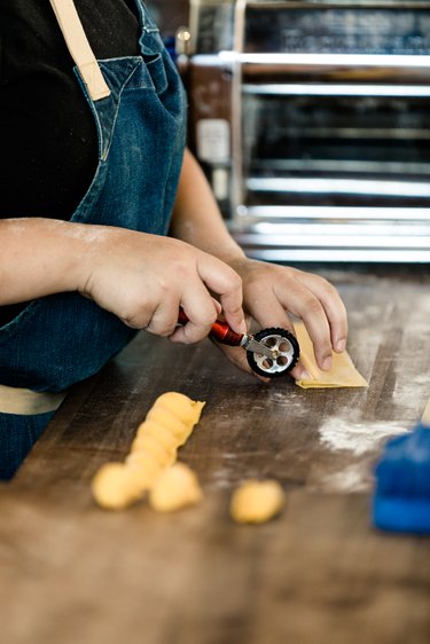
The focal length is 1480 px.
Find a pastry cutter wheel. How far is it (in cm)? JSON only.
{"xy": [258, 346], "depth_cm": 126.3}
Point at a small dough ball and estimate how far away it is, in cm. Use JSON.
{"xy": [257, 501], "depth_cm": 103.1}
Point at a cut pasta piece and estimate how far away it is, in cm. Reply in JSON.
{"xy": [330, 376], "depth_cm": 129.4}
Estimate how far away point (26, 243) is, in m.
1.171
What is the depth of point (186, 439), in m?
1.171
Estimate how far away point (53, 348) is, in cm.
129.0
